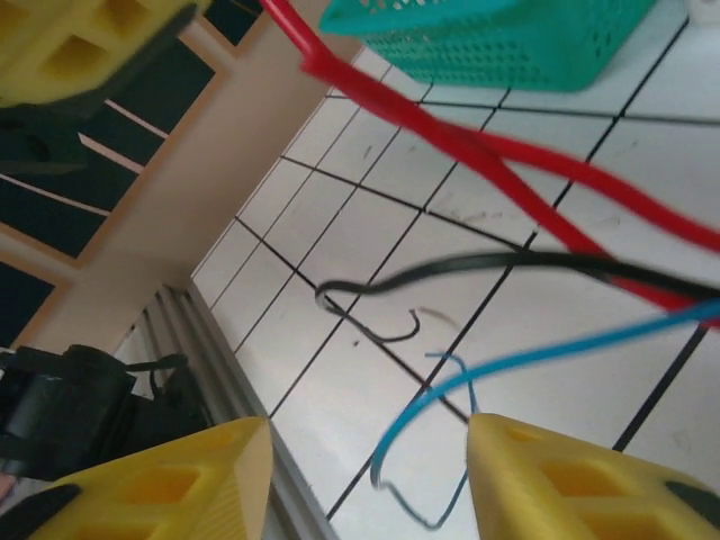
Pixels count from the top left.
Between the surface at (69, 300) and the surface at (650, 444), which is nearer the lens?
The surface at (650, 444).
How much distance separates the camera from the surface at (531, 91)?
Approximately 12.9 inches.
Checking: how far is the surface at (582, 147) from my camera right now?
Approximately 10.8 inches.
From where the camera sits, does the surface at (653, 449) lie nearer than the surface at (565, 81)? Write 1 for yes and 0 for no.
1
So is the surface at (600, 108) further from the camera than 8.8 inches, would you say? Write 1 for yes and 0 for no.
1
